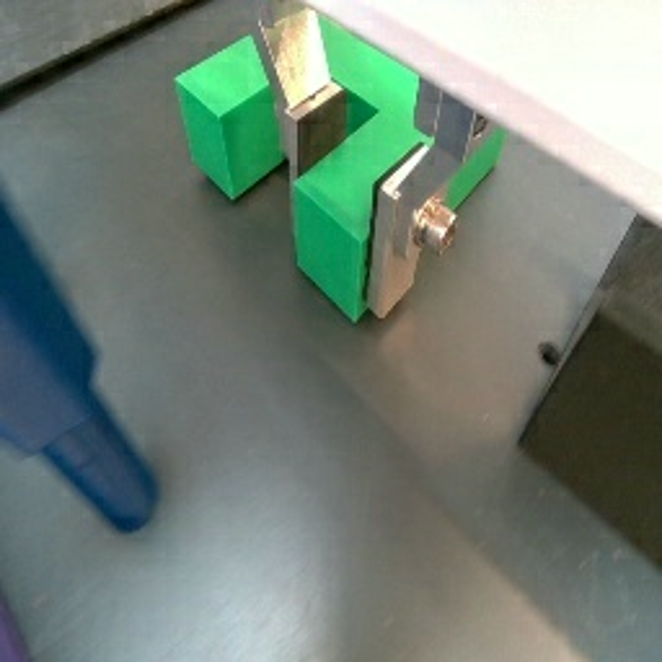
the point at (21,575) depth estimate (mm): 108
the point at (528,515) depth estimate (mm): 113
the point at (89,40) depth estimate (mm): 234
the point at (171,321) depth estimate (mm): 148
